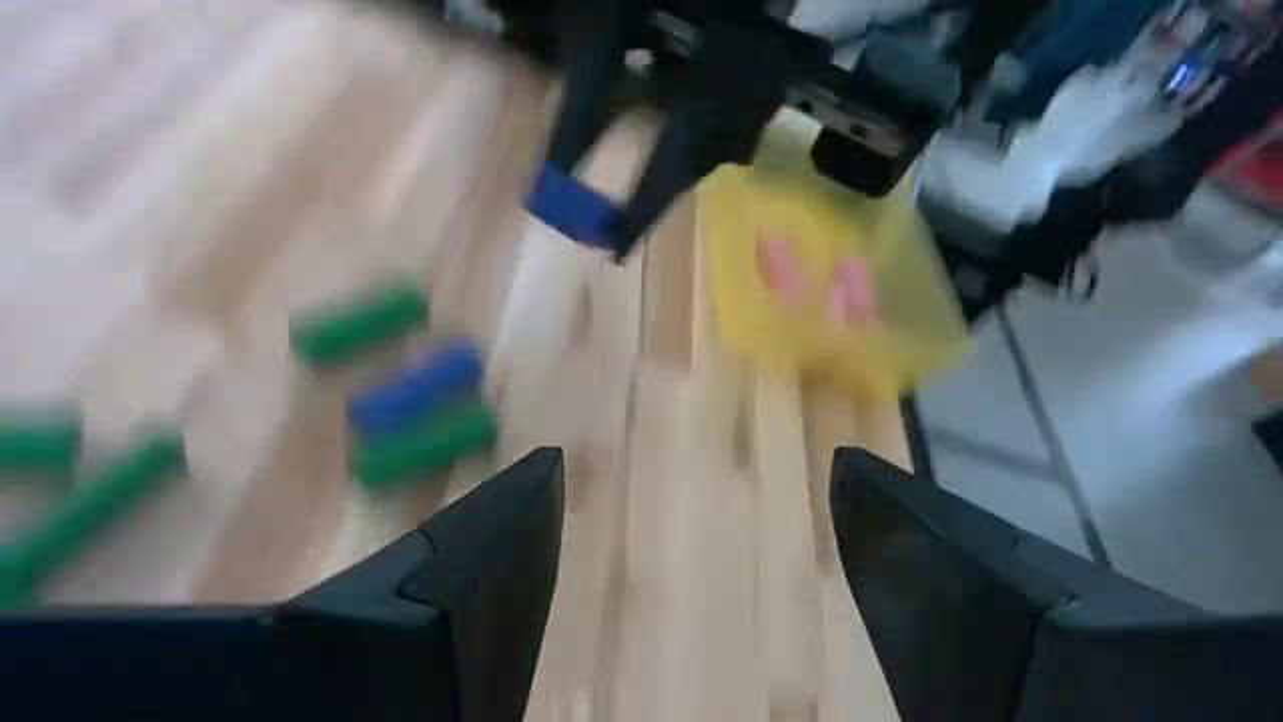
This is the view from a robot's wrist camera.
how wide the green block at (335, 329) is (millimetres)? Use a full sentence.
The span of the green block at (335, 329) from edge to edge is 28 mm.
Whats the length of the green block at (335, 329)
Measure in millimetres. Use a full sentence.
Measured end to end, the green block at (335, 329) is approximately 73 mm.
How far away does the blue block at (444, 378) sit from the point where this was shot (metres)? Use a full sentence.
The blue block at (444, 378) has a depth from the camera of 0.353 m.
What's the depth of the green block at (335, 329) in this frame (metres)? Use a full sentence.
The green block at (335, 329) has a depth from the camera of 0.343 m.
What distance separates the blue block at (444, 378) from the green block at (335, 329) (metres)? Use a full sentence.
Measured in 3D, the distance from the blue block at (444, 378) to the green block at (335, 329) is 0.061 m.
